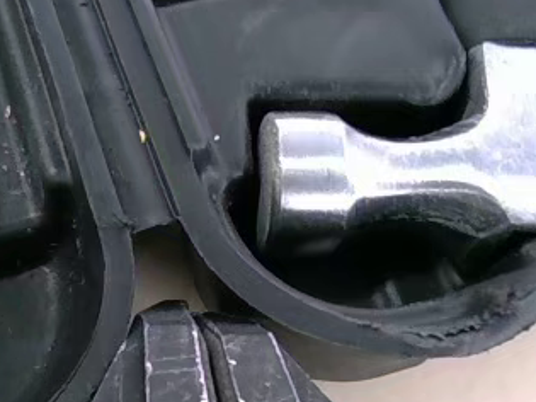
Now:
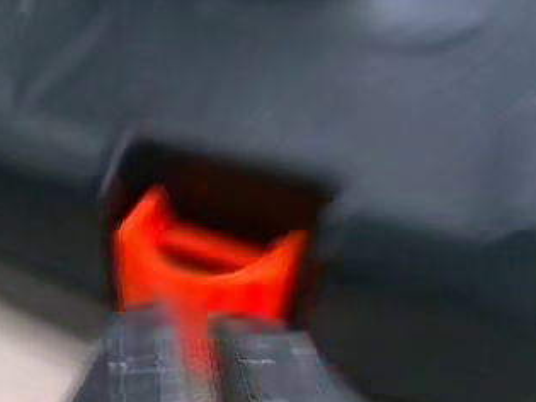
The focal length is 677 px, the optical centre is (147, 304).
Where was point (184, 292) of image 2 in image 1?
moved
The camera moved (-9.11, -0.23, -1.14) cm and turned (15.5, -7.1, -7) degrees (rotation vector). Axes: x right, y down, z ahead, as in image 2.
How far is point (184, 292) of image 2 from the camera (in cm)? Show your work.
Same point in image 1: it moved, so can't triangulate
Depth ≈ 11.0 cm
